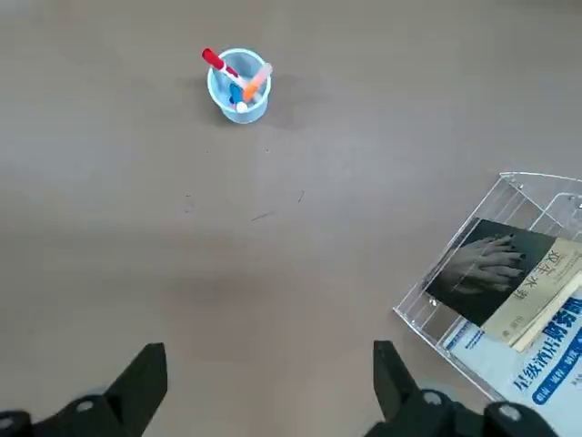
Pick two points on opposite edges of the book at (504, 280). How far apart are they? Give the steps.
Physical size ~ 16.0 cm
Opposite edges: (475, 324), (537, 233)
Size in pixels = sqrt((537 - 475)**2 + (324 - 233)**2) = 110 px
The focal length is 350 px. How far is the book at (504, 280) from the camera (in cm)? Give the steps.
Depth = focal length * physical size / size in pixels = 350 * 16.0 / 110 = 50.9 cm
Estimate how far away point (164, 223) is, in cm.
60.8
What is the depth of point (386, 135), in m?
0.612
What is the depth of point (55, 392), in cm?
62.2
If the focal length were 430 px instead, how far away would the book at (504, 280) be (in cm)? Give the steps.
Depth = focal length * physical size / size in pixels = 430 * 16.0 / 110 = 62.5 cm
